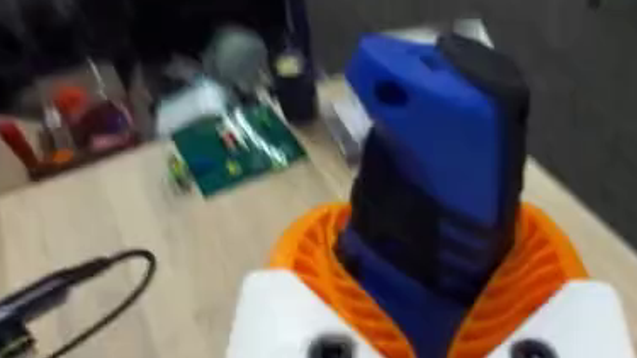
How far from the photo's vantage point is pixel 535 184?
879mm

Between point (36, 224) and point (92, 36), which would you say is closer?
point (36, 224)

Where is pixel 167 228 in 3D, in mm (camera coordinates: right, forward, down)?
(-221, 971, 74)

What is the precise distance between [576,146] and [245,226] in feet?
6.34

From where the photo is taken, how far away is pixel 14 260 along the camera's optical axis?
963 millimetres

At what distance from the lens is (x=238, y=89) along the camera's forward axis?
55.53 inches

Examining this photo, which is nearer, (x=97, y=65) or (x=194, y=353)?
(x=194, y=353)

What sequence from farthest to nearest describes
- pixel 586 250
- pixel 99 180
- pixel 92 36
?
pixel 92 36
pixel 99 180
pixel 586 250

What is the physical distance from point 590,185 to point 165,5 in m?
2.16

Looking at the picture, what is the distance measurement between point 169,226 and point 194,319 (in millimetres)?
195

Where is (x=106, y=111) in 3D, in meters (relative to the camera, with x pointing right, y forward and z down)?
(-0.452, 1.437, -0.146)

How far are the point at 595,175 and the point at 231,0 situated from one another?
193.1 centimetres

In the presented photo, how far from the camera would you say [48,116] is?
1445 millimetres

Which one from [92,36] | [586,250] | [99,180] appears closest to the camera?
[586,250]

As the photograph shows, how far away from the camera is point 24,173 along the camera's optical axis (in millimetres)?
1335

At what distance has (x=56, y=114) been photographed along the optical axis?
4.749 ft

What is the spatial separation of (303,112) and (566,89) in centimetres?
210.3

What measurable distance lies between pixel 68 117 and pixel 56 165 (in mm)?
139

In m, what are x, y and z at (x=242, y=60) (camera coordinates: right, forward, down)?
(-0.169, 1.469, -0.271)

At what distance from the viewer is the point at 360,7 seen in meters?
3.79

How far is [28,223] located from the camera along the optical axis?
1.02m

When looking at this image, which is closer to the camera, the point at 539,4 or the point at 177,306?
the point at 177,306

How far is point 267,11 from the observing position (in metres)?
3.25
